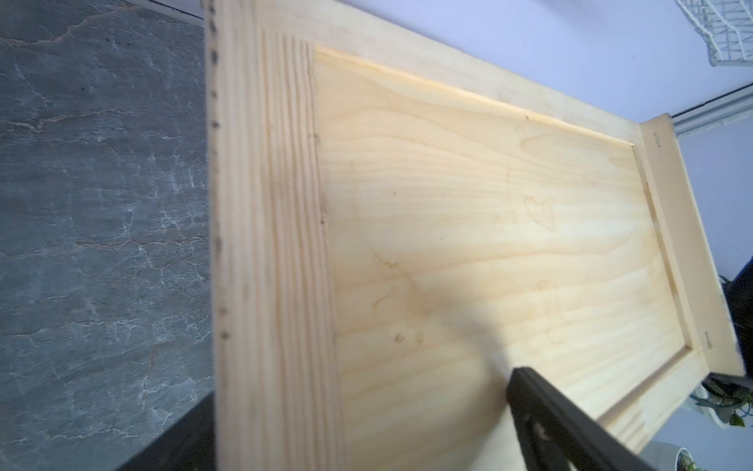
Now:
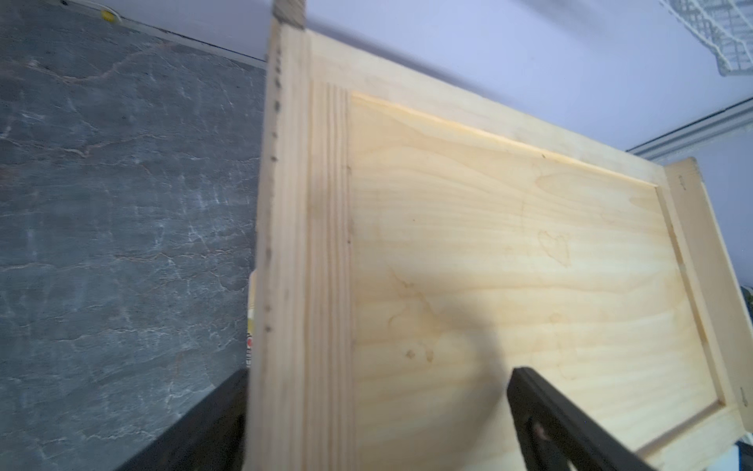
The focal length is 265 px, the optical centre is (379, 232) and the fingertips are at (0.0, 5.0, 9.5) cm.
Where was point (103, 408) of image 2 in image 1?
[68, 406]
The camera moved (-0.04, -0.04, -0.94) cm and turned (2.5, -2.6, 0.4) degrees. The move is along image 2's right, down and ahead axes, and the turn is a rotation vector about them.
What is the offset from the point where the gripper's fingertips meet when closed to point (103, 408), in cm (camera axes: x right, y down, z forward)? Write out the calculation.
Match in image 1: (68, 406)
Lens distortion: small
Without the rotation = (68, 406) rotated by (-2.5, 2.6, -0.4) degrees = (88, 416)
Parallax in x = 88 - 103 = -15 px
Pixels from centre = 88 - 379 = -291 px
Depth = (focal length * move right - pixels from centre * move ahead) / parallax = (265 * (-0.04) - (-291) * (-0.94)) / (-15) = (-10.6 - 273.54) / (-15) = -284.14 / (-15) = 18.9 cm
Right of the camera: about -19.8 cm
Down from the camera: about 11.7 cm
From the fingertips = (right, down, depth) - fingertips = (-19.8, 11.7, 18.9) - (0.0, 5.0, 9.5) = (-19.8, 6.7, 9.4) cm
Between the fingers? no
